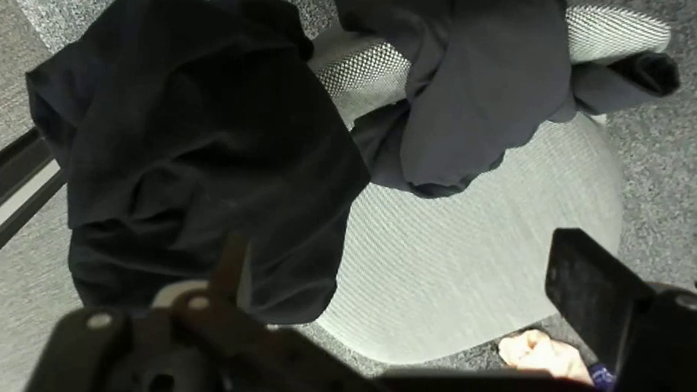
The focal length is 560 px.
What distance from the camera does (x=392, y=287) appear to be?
772mm

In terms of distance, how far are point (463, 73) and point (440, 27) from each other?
0.031 m

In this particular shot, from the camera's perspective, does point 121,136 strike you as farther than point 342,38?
No

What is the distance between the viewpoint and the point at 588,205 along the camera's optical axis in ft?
2.391

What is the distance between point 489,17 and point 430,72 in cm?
4.2

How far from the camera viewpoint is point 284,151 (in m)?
0.287

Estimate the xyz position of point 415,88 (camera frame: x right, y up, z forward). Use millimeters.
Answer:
(39, 64, 332)

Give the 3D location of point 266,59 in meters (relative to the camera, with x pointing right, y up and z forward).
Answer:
(-0.043, 0.071, 0.284)

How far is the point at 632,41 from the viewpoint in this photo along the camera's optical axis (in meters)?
0.351

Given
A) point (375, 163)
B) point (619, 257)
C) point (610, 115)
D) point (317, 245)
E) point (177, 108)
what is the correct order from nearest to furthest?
point (177, 108)
point (317, 245)
point (375, 163)
point (610, 115)
point (619, 257)

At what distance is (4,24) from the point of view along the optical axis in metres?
1.082

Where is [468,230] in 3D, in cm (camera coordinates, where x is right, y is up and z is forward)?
(15.2, -4.4, 73.8)

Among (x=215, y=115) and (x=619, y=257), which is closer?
(x=215, y=115)

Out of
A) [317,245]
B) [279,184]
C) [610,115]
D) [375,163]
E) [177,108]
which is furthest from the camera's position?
[610,115]

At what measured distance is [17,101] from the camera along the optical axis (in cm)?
116.1

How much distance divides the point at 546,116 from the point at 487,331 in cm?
51.8

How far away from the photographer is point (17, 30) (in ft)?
3.568

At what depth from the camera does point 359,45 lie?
318mm

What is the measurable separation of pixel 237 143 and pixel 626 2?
1.049 metres

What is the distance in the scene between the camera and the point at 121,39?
0.270 meters

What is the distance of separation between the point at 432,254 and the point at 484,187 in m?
0.112

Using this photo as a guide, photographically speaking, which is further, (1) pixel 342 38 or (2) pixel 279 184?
(1) pixel 342 38

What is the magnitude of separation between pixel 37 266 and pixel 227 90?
127.3cm
